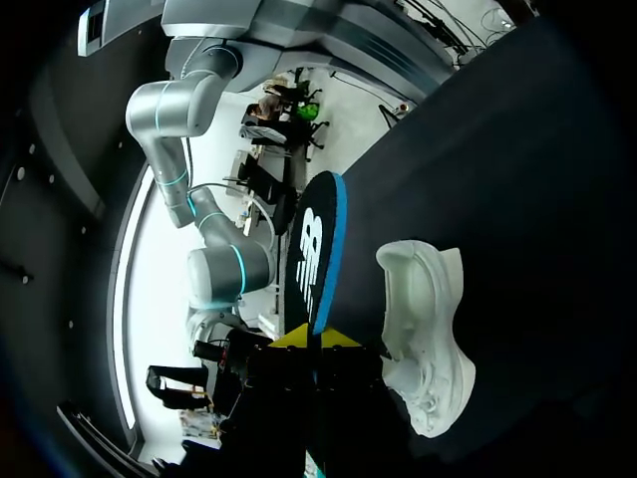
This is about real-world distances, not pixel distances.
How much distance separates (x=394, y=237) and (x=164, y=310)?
10.205 feet

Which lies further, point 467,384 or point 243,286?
point 243,286

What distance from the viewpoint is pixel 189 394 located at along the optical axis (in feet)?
4.56

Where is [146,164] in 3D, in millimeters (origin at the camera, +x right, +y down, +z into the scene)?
(-2647, -1169, 2286)

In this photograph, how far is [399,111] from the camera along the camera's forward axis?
2.878ft

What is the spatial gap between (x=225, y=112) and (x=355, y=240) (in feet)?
15.14

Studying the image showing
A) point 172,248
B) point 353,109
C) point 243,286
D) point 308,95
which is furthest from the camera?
point 308,95

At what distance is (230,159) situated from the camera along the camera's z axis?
3357mm

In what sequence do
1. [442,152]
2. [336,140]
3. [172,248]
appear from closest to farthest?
[442,152]
[336,140]
[172,248]

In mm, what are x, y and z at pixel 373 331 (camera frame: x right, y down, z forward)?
(109, 183, 381)

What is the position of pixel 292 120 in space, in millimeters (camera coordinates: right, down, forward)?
(-394, -1825, 2876)

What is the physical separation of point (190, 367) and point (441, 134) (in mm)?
2506

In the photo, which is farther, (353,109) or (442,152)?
(353,109)

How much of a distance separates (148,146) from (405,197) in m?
0.54

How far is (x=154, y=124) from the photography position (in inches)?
9.85

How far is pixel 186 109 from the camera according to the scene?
256 millimetres

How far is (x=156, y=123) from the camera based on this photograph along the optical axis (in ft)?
0.82

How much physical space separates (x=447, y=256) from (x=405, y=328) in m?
0.12

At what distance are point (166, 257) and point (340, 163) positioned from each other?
2.68 meters

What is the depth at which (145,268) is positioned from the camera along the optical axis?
2.27 m

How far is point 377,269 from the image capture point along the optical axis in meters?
0.41

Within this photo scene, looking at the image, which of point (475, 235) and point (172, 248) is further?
point (172, 248)

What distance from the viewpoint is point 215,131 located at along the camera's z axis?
3.38m
